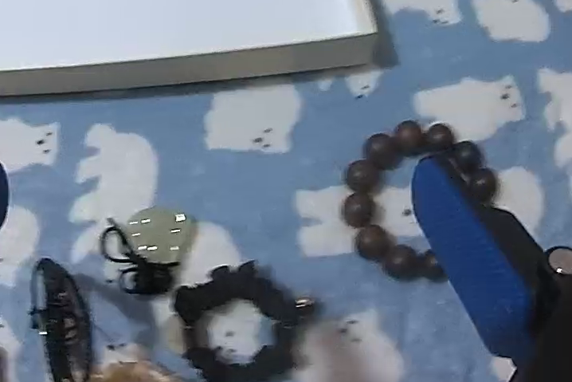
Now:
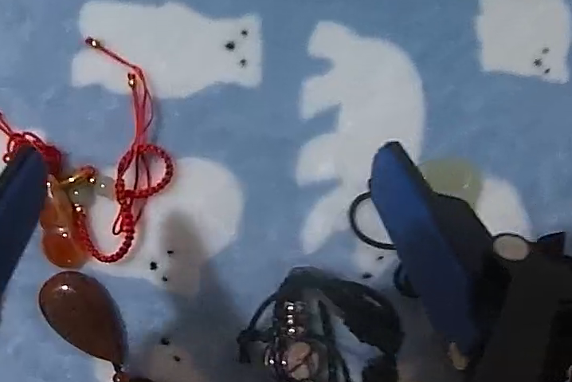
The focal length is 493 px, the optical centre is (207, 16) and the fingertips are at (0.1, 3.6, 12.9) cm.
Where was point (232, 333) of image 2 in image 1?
[29, 310]
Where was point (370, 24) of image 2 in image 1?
[128, 123]
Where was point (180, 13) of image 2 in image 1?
[15, 124]
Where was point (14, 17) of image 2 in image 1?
out of view
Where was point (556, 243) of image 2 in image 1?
[249, 269]
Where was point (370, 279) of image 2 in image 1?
[111, 283]
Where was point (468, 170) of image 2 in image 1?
[184, 217]
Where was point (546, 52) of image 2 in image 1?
[268, 131]
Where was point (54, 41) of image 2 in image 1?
out of view
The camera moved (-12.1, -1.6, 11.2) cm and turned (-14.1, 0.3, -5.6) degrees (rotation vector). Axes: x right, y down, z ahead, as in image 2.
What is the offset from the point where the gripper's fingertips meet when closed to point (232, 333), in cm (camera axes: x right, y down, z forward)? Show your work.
Match in image 1: (29, 310)
Lens distortion: too large to triangulate
Depth ≈ 14.6 cm
Right of the camera ≈ 0.9 cm
Down from the camera ≈ 11.1 cm
From the fingertips = (right, down, depth) - fingertips = (0.9, 11.1, 14.6) - (0.1, 3.6, 12.9) = (0.8, 7.5, 1.7) cm
Would the fingertips close on that exact spot? no
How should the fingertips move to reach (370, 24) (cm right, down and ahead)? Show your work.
Match in image 1: (128, 123)
Lens distortion: small
With the camera's turn undone = (128, 123) rotated by (14.1, -0.3, 5.6) degrees = (123, -8)
Disparity in x = 123 - 370 = -247 px
Pixels from centre = 123 - 207 = -84 px
Depth = (focal length × move right - pixels from centre × move ahead) / disparity = (493 × (-12.1) - (-84) × 11.2) / (-247) = (-5965.3 - (-940.8)) / (-247) = -5024.5 / (-247) = 20.3 cm
Right of the camera ≈ 7.0 cm
Down from the camera ≈ 0.3 cm
From the fingertips = (right, down, depth) - fingertips = (7.0, 0.3, 20.3) - (0.1, 3.6, 12.9) = (6.9, -3.3, 7.4) cm
Would the fingertips close on that exact spot? no
